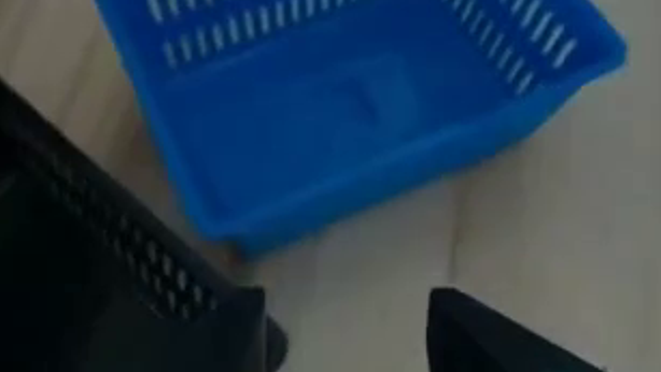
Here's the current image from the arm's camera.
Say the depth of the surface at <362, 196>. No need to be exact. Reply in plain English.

The picture puts the surface at <362, 196> at a depth of 244 millimetres.

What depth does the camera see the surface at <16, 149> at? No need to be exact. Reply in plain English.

In this image, the depth of the surface at <16, 149> is roughly 258 millimetres.

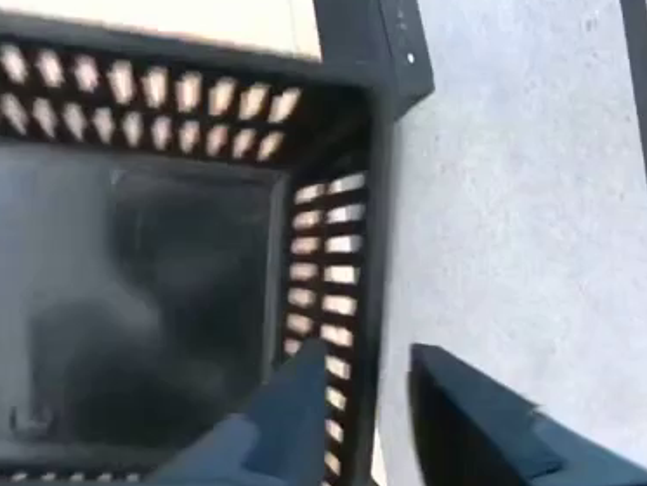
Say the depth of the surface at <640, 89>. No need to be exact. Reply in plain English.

The picture puts the surface at <640, 89> at a depth of 439 millimetres.

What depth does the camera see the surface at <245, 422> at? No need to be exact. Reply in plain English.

In this image, the depth of the surface at <245, 422> is roughly 70 millimetres.

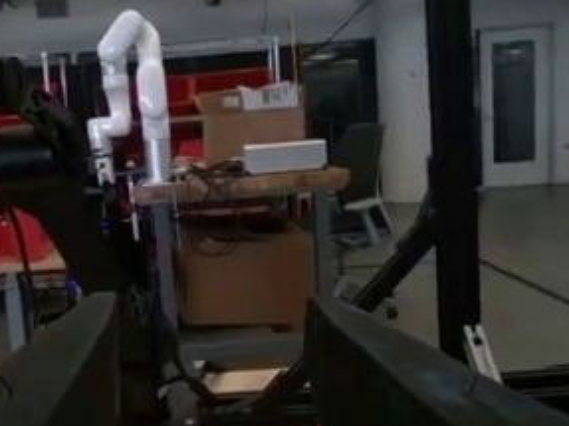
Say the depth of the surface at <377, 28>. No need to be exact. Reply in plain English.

The picture puts the surface at <377, 28> at a depth of 5420 millimetres.

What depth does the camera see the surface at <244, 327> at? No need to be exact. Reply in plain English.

In this image, the depth of the surface at <244, 327> is roughly 2579 millimetres.

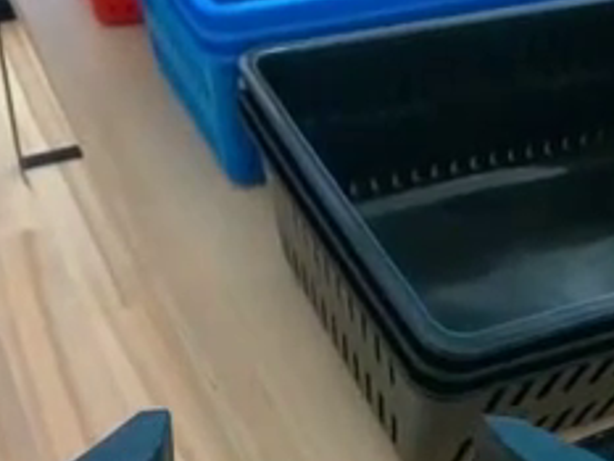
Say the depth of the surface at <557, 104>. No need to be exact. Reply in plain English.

The picture puts the surface at <557, 104> at a depth of 277 millimetres.

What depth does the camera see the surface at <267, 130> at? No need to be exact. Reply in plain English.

In this image, the depth of the surface at <267, 130> is roughly 213 millimetres.

